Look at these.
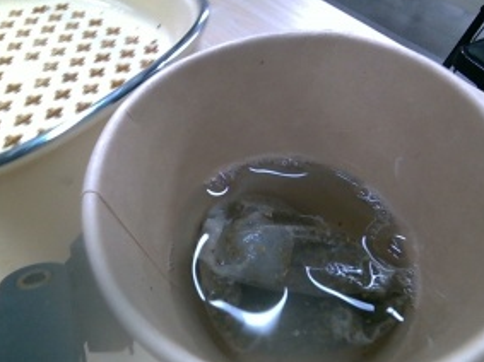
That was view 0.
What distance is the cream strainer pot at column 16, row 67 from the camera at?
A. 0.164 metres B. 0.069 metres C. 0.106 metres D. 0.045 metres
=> A.
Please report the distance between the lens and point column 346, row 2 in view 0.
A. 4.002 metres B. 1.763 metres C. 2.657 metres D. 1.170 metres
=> B.
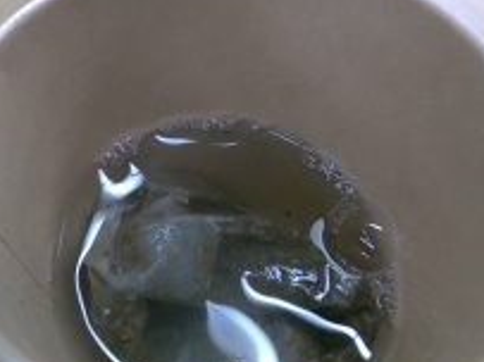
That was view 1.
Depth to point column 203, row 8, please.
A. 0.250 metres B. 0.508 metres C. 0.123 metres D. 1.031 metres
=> C.
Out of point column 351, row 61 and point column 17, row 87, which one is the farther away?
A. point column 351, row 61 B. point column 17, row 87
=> A.
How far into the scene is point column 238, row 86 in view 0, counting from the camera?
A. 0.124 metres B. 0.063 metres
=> A.
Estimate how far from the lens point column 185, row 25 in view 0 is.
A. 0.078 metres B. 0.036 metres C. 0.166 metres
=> C.
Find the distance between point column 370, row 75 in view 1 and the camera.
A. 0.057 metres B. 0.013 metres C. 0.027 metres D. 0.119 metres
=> D.
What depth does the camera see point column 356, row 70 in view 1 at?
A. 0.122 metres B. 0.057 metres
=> A.
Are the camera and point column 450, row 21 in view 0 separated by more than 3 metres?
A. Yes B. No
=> B.
